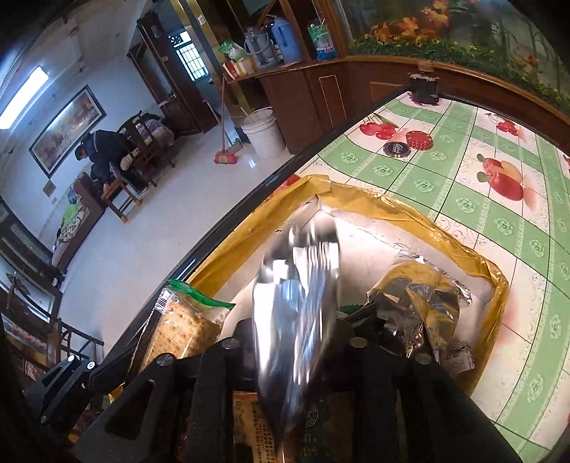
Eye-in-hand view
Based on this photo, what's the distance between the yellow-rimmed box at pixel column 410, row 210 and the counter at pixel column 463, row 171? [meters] It's about 0.144 m.
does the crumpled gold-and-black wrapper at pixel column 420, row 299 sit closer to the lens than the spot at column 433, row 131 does yes
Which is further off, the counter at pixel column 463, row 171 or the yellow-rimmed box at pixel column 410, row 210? It would be the counter.
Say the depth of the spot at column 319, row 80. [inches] Close to 39.4 in.
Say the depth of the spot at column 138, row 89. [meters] The depth is 2.690 m.
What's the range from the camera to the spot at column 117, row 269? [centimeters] Roughly 170.2 cm.
